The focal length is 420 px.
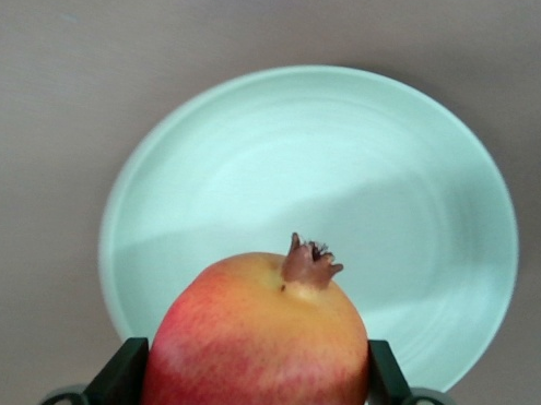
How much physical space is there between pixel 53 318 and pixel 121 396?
18.3 cm

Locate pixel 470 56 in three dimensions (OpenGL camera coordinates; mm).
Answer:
(108, 79, -222)

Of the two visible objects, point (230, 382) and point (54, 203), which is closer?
point (230, 382)

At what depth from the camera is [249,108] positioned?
0.22 m

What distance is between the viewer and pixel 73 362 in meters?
0.29

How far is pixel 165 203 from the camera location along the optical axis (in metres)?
0.24

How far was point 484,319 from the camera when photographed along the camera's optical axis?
0.25 m

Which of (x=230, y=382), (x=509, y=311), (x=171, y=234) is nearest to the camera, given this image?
(x=230, y=382)

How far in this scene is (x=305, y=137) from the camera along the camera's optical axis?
0.23 meters

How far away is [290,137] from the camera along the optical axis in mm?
232

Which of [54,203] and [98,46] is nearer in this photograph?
[98,46]

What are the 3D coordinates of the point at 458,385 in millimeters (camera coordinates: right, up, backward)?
(132, -129, -289)

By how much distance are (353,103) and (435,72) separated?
0.05 meters

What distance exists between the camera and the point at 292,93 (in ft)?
0.71

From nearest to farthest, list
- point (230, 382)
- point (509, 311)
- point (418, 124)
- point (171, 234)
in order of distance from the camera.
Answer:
point (230, 382) < point (418, 124) < point (171, 234) < point (509, 311)

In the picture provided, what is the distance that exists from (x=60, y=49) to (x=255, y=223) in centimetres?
14.2

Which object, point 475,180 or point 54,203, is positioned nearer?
point 475,180

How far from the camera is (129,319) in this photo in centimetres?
25.0

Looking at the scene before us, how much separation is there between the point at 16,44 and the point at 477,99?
253mm

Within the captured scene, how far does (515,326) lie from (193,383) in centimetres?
24.0

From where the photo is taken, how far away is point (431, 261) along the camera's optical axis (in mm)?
252

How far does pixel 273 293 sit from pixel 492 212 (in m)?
0.16

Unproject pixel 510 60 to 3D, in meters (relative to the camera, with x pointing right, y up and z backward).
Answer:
(0.131, 0.077, -0.222)
